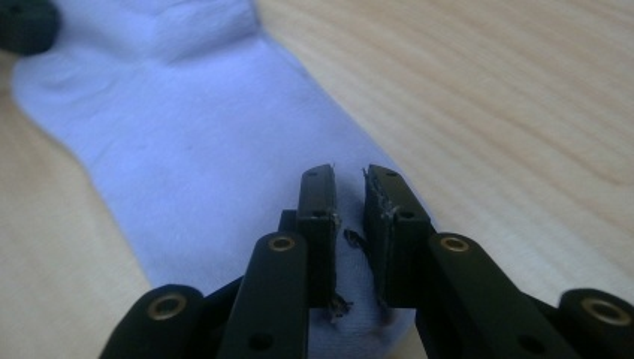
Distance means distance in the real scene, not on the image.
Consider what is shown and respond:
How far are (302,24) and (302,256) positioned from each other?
4.53 inches

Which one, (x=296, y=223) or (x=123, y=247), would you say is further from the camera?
(x=123, y=247)

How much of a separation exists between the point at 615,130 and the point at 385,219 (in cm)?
11.9

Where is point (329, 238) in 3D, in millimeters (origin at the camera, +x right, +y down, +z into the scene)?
(3, 13, 75)

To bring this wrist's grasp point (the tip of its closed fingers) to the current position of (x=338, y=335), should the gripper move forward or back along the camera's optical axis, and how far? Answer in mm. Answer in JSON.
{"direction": "back", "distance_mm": 27}

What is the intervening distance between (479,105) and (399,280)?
0.092 metres

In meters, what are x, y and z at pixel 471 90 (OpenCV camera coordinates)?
(0.065, -0.037, 0.134)

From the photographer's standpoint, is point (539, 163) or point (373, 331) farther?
point (539, 163)

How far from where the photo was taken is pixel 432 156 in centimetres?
12.4

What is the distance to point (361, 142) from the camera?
11.5 centimetres

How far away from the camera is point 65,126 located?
0.361 ft

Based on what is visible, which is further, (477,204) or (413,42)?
(413,42)

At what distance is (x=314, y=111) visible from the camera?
11.3 centimetres

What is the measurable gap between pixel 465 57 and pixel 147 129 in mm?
130

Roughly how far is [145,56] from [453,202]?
0.405ft

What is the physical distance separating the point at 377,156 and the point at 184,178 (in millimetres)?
67

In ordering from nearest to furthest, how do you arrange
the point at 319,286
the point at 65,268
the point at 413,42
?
the point at 319,286 < the point at 65,268 < the point at 413,42

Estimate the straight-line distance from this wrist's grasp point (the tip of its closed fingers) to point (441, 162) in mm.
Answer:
43

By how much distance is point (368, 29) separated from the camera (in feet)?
0.472

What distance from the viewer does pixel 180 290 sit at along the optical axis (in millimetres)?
60

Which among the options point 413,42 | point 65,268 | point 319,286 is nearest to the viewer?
point 319,286

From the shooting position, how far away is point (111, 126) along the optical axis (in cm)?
10.9

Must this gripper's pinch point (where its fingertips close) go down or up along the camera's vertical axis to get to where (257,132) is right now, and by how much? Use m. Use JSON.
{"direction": "up", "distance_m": 0.024}

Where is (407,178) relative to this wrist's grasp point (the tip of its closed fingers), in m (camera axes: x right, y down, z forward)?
(0.025, -0.009, 0.008)

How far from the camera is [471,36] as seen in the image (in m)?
0.143

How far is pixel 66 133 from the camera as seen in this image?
11.0 centimetres

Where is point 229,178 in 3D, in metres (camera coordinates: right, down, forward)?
(-0.027, -0.001, 0.102)
